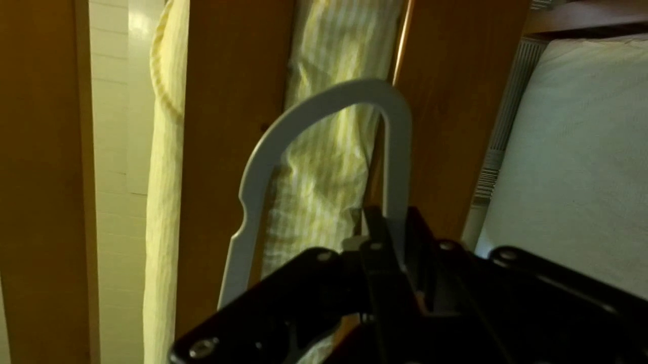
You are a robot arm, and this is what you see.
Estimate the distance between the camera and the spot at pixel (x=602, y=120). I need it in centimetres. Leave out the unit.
93.9
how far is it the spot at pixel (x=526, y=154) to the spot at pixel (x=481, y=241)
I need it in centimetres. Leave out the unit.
38.3
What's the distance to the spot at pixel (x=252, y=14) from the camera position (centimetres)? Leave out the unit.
26.7
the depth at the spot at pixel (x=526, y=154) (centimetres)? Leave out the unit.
122.7
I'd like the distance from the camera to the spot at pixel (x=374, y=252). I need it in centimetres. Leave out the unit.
12.4
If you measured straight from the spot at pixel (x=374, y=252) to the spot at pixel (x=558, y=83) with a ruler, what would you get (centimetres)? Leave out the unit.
124.4
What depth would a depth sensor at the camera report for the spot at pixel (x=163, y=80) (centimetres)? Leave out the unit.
32.2
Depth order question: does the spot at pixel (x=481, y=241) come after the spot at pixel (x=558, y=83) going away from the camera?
yes
